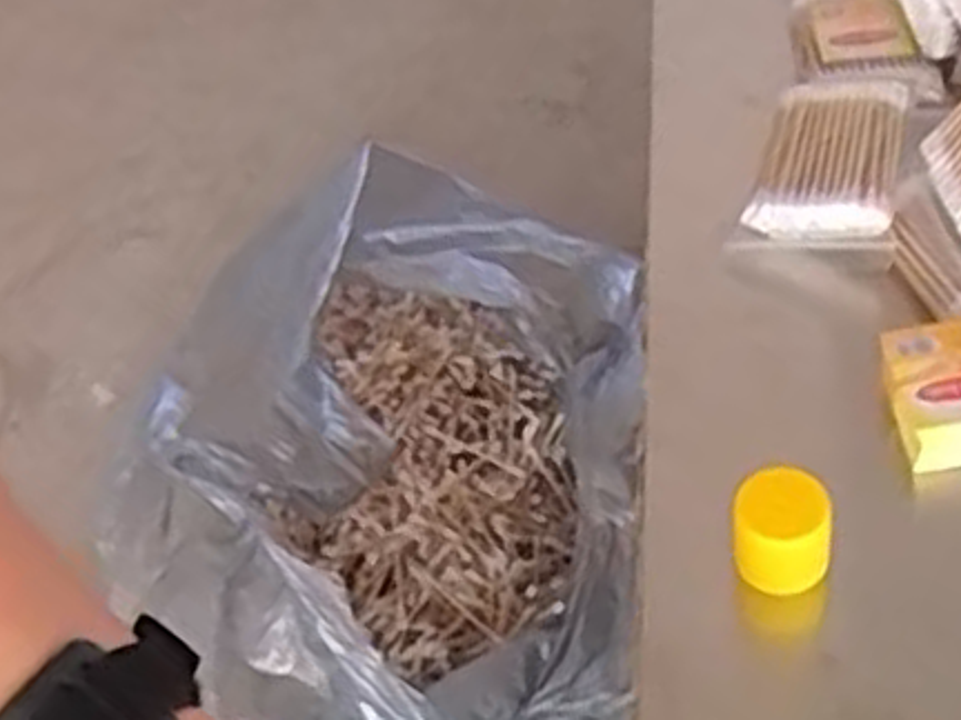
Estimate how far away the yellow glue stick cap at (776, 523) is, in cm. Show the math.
Edges: (781, 465), (781, 597)
Physical size ≈ 4.1 cm
Size in pixels = 597 − 465 = 132 px
Focal length ≈ 1410 px
Depth = focal length × physical size ÷ size in pixels = 1410 × 4.1 ÷ 132 = 43.8 cm
